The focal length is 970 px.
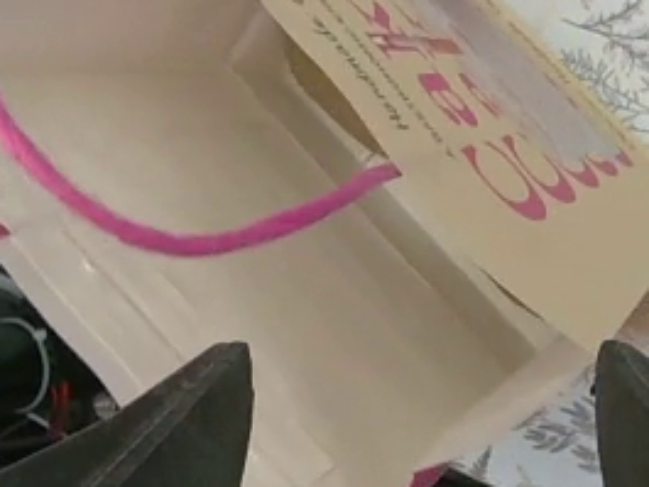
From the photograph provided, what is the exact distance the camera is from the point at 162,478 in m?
0.101

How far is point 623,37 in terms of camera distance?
46.4cm

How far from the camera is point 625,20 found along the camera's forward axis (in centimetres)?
46.3

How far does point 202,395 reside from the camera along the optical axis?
12.0 cm

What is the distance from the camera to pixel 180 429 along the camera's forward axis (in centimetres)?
10.8

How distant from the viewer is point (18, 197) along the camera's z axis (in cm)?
30.6

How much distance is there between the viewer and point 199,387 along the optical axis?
4.85 inches

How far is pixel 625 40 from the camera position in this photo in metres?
0.463
